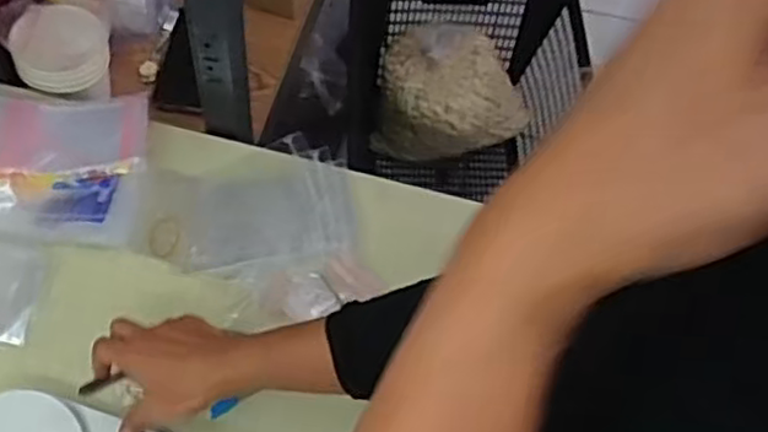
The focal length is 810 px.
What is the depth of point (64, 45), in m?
0.901
